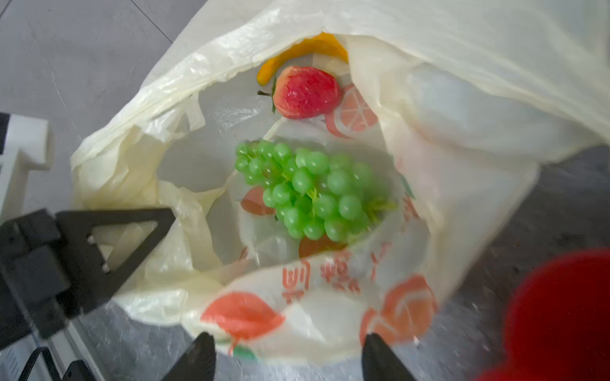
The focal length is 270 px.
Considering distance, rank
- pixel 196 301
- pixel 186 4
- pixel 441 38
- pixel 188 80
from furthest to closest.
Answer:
pixel 186 4 > pixel 196 301 > pixel 188 80 > pixel 441 38

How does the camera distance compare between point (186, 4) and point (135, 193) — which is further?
point (186, 4)

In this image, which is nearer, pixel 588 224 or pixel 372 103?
pixel 372 103

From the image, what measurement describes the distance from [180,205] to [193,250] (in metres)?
0.039

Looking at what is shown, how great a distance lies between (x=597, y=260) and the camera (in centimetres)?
14.6

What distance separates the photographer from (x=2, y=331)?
0.144m

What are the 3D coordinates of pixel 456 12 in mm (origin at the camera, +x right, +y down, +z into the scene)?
(62, -69, 115)

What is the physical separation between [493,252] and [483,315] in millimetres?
44

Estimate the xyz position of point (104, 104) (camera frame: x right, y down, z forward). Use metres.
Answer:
(-0.354, -0.142, 0.447)

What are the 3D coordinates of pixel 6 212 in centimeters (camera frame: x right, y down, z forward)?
(-17.9, 1.2, 14.8)

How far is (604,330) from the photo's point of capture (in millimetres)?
157

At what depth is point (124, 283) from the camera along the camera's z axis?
0.189m

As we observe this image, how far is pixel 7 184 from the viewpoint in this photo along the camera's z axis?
151 millimetres

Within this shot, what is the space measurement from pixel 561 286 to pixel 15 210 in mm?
324

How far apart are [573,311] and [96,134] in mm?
301

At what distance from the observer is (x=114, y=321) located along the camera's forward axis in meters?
0.327

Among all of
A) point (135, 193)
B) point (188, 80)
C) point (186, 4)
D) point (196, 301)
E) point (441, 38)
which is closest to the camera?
point (441, 38)

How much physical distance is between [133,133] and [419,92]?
178mm

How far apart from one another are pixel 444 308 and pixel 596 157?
147mm

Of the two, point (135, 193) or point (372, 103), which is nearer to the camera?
point (372, 103)

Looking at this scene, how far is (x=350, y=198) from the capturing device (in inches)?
7.42

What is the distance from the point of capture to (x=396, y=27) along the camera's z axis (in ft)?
0.394

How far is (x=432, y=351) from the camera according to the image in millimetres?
201
